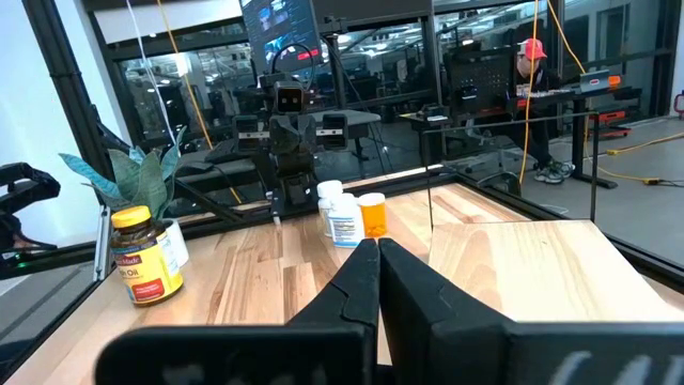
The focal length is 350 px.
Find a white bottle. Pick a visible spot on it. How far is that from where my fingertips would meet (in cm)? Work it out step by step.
Where the fingertips would meet: pixel (382, 252), depth ≈ 10.9 cm
White bottle: pixel (345, 218), depth ≈ 55.2 cm
Forward = object depth − fingertip depth = 55.2 − 10.9 = 44.3 cm
Right of the fingertips ≈ -1.5 cm
Down from the fingertips ≈ 2.1 cm
Distance = √(forward² + right² + down²) = √(44.3² + (-1.5)² + 2.1²) = 44.4 cm
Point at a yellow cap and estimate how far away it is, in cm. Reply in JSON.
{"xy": [134, 215], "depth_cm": 46.3}
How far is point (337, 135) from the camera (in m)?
0.60
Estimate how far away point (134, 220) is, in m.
0.46
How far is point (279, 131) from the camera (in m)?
0.57
